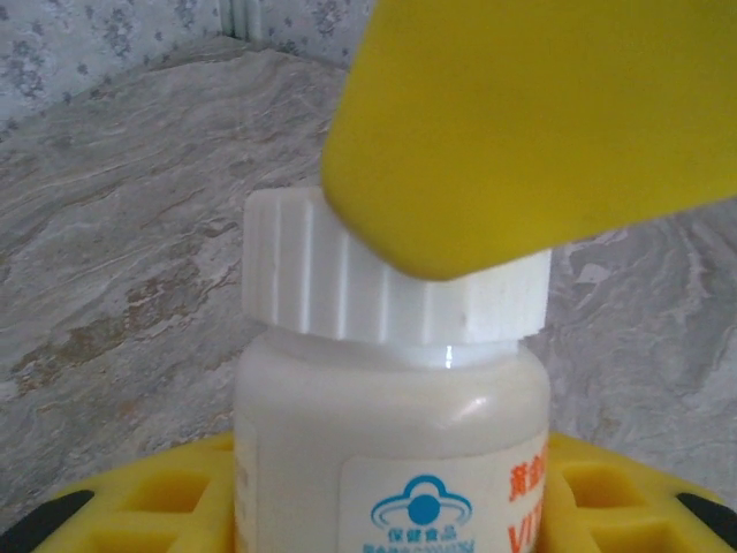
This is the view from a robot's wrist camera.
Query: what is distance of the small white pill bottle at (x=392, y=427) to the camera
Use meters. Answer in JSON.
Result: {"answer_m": 0.049}
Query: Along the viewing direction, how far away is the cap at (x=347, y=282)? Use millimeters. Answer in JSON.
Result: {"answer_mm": 50}
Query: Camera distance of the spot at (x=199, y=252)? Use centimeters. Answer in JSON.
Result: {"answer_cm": 32.5}
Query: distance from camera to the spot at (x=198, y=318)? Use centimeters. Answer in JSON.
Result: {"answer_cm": 28.6}
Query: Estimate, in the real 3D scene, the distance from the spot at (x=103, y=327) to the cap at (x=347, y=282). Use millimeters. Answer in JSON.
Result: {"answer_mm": 276}
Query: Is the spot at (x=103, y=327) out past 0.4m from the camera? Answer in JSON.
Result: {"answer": false}
